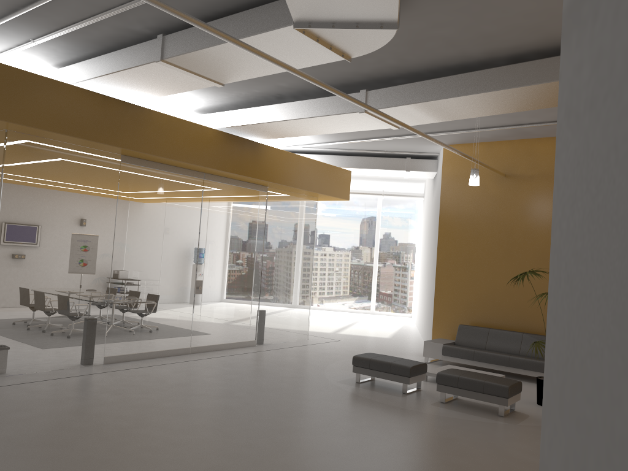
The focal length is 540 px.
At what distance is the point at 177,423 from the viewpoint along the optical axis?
5.82 m

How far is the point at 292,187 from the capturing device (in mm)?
11199

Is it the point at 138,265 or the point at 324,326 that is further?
the point at 324,326

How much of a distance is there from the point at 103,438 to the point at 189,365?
3.61 m

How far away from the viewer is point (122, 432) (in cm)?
542

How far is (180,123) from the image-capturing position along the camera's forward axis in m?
8.85

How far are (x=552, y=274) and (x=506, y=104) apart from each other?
4.20m

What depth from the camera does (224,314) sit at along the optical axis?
34.2ft

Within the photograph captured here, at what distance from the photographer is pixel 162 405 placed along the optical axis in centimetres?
647

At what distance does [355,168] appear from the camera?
43.4 feet

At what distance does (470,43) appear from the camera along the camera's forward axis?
636cm

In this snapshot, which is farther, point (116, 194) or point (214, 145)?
point (214, 145)

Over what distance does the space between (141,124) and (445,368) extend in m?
6.34

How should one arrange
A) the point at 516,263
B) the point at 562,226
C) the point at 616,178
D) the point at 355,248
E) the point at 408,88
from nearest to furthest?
1. the point at 616,178
2. the point at 562,226
3. the point at 408,88
4. the point at 516,263
5. the point at 355,248

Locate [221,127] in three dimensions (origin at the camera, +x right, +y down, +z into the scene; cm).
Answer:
(-164, -190, 961)

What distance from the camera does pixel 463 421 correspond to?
263 inches

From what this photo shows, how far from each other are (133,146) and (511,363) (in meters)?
7.23

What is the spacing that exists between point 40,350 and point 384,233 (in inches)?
547

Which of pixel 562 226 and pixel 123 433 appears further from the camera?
pixel 123 433

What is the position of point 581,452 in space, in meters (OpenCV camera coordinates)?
(1.41, 1.14, 2.87)

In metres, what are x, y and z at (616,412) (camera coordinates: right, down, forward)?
(1.38, 0.81, 2.49)

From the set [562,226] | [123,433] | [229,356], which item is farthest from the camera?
[229,356]

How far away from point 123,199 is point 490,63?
5775 mm
